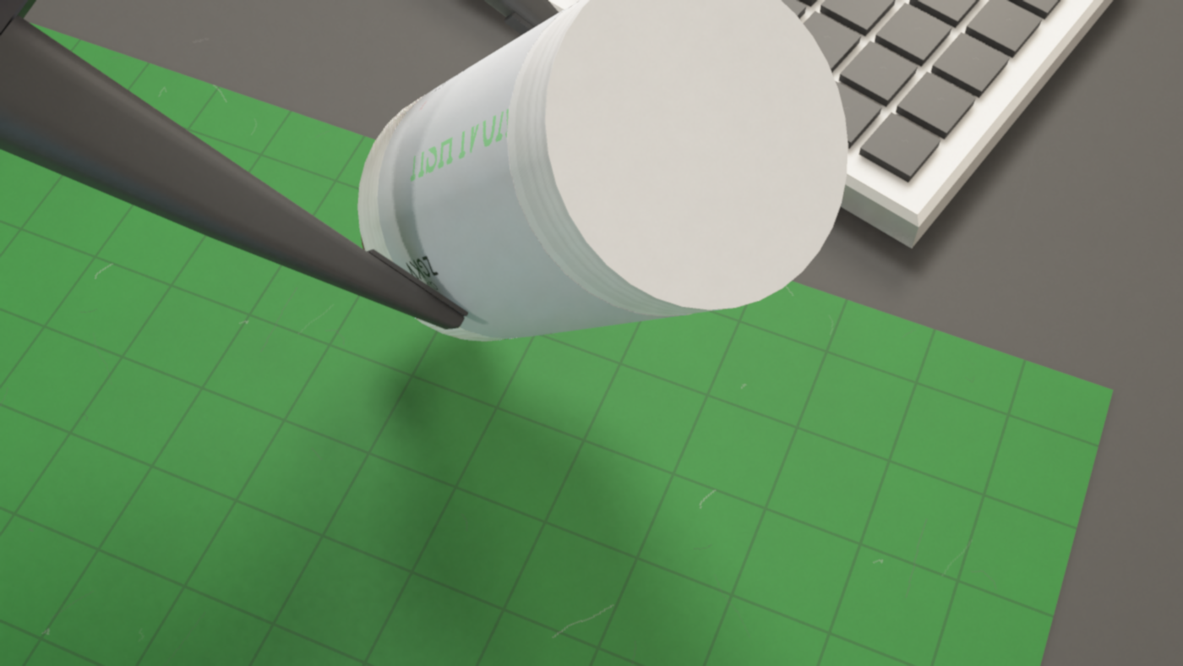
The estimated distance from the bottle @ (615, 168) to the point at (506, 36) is 219 millimeters.
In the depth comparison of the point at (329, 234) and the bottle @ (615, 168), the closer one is the bottle @ (615, 168).
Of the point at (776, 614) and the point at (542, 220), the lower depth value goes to the point at (542, 220).
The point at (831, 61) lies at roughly 405 millimeters from the camera.
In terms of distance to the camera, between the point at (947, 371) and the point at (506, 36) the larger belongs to the point at (506, 36).
